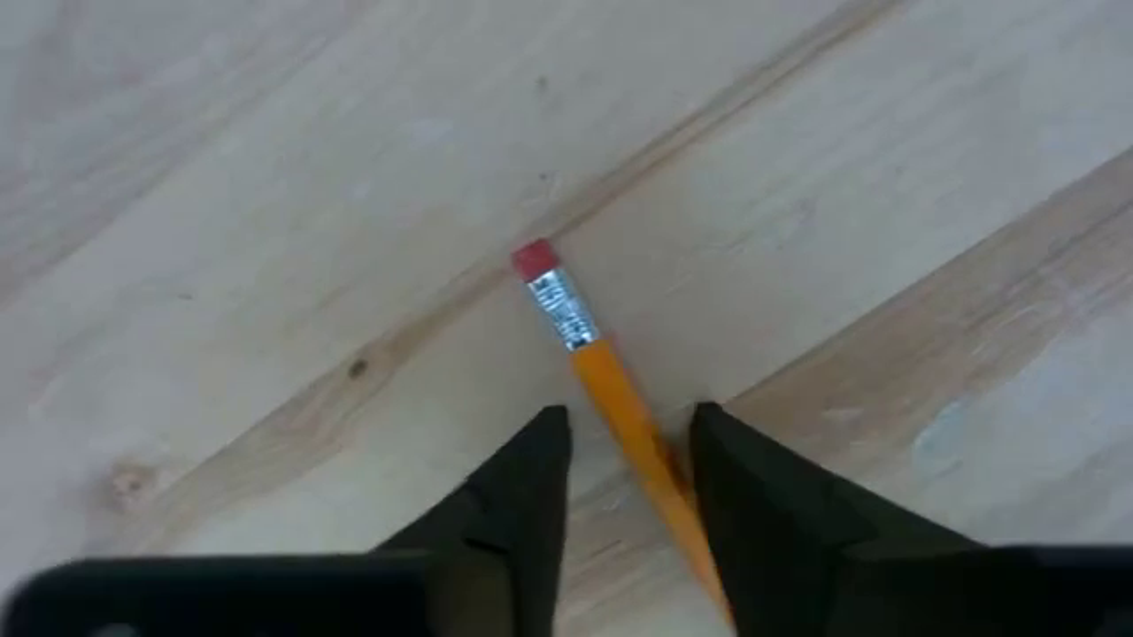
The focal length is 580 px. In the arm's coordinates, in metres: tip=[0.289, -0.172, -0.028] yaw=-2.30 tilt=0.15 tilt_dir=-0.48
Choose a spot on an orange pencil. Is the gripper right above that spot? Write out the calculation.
Orange pencil: at (602, 379)
Going straight down, the gripper lands at: (624, 424)
Error right in the picture ≈ -0.004 m
Error up in the picture ≈ 0.015 m
Picture right, in the arm's axes = (cos(yaw), sin(yaw)) = (cos(-2.30), sin(-2.30)) = (-0.666, -0.746)
Picture up, in the arm's axes = (-sin(yaw), cos(yaw)) = (0.746, -0.666)
Move = error right × picture right + error up × picture up = -0.004 × (-0.666, -0.746) + 0.015 × (0.746, -0.666) = (0.014, -0.007) m
Goal = tip + move = (0.289, -0.172) + (0.014, -0.007) = (0.303, -0.179) m
Length of the move = √(0.014² + (-0.007)²) = 0.016 m
Lined up (within 0.02 m)? 0.016 < 0.02, so yes
